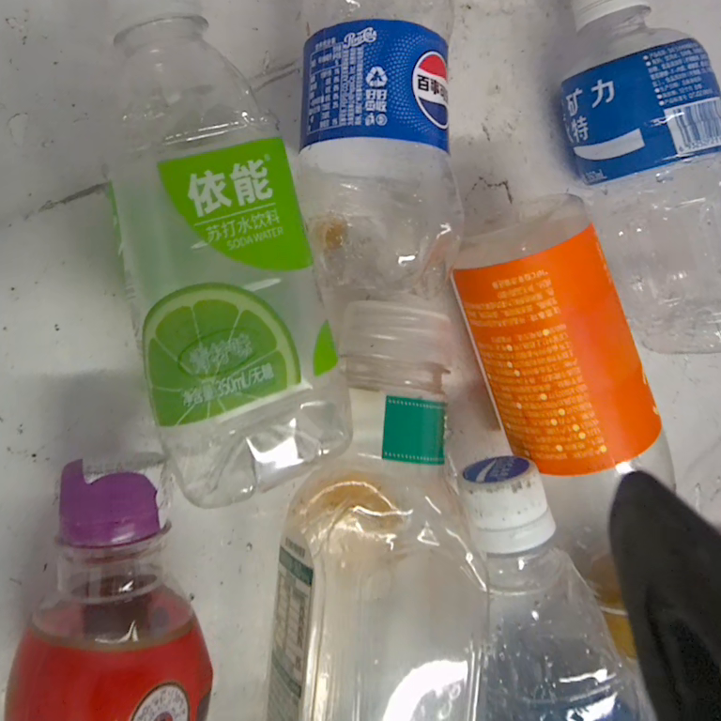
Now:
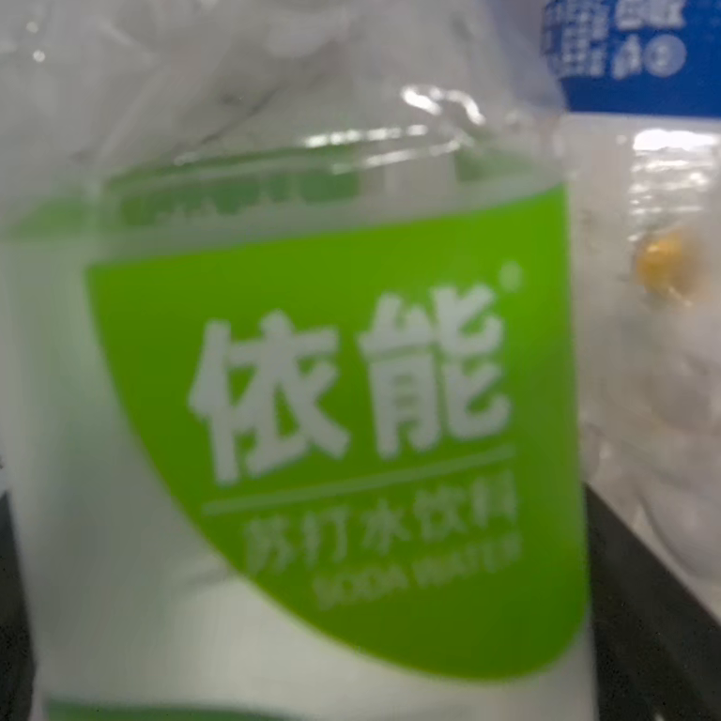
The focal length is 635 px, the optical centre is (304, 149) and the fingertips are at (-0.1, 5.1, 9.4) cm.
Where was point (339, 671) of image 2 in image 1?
[238, 268]
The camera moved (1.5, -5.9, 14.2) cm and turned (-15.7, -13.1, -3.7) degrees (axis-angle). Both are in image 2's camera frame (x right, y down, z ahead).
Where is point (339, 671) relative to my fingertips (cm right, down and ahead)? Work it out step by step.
Match in image 1: (238, 268)
Lens distortion: small
Without the rotation = (238, 268) rotated by (15.7, 13.1, 3.7) degrees = (383, 92)
Shift in y = 92 - 671 = -579 px
Pixels from centre = 92 - 149 = -57 px
Depth = (focal length × move down - pixels from centre × move ahead) / shift = (635 × (-5.9) - (-57) × 14.2) / (-579) = (-3746.5 - (-809.4)) / (-579) = -2937.1 / (-579) = 5.1 cm
Right of the camera ≈ 0.3 cm
Down from the camera ≈ 3.9 cm
From the fingertips = (right, down, depth) - fingertips = (0.3, 3.9, 5.1) - (-0.1, 5.1, 9.4) = (0.4, -1.2, -4.3) cm
Between the fingers? no
